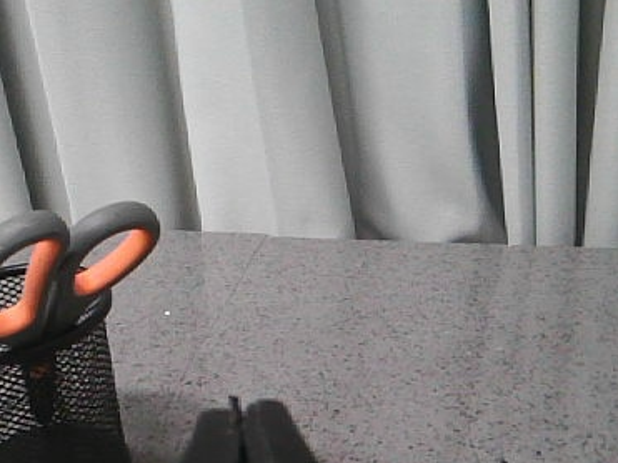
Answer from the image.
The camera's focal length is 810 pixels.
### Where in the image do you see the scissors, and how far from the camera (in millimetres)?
(55, 270), 291 millimeters

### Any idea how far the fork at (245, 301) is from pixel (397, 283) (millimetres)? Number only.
fork not found

